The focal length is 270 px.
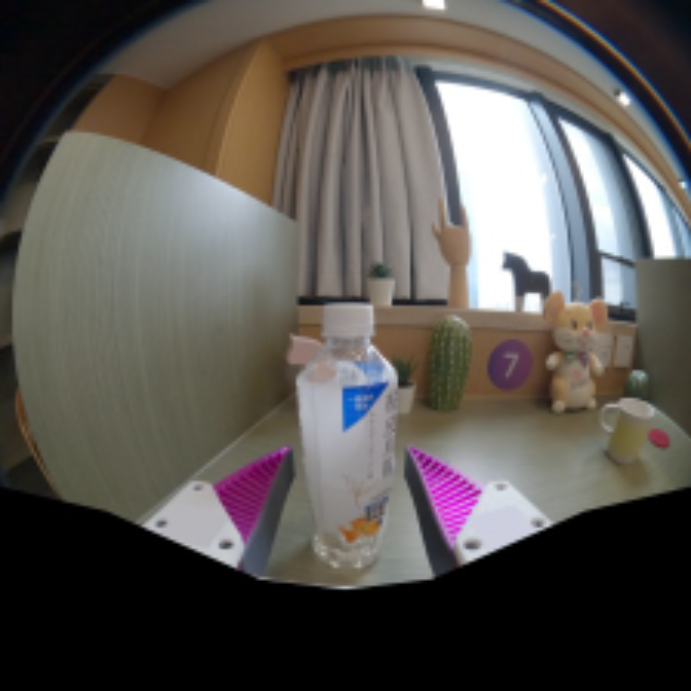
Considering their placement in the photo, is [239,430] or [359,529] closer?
[359,529]

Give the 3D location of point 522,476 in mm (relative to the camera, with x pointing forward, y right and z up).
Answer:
(267, 235, -176)

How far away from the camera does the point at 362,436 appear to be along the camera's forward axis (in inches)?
5.78

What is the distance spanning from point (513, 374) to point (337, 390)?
0.551 m

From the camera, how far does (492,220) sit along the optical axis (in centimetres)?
102.0

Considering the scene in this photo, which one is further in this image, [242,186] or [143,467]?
[242,186]

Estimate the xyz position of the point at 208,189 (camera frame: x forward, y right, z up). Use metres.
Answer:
(0.283, -0.186, 0.208)

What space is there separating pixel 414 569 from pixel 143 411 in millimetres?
306

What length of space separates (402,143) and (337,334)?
1006 mm

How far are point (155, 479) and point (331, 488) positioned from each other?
8.96 inches

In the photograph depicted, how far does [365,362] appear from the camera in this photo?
6.02 inches

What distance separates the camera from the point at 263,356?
0.486 meters

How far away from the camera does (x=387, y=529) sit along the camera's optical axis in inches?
8.79

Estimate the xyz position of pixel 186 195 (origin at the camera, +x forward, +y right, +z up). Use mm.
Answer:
(248, -196, 182)

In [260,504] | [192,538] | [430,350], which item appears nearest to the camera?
[192,538]

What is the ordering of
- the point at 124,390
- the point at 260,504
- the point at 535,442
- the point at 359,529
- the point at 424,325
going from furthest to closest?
the point at 424,325, the point at 535,442, the point at 124,390, the point at 359,529, the point at 260,504

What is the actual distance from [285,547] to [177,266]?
32.3cm

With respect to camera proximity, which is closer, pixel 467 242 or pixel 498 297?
pixel 467 242

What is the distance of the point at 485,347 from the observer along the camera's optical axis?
540mm

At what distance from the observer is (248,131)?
2.251ft

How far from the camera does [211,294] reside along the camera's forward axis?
13.06 inches

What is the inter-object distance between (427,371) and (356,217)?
1.810 ft

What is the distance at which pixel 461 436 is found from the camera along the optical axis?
0.402 m
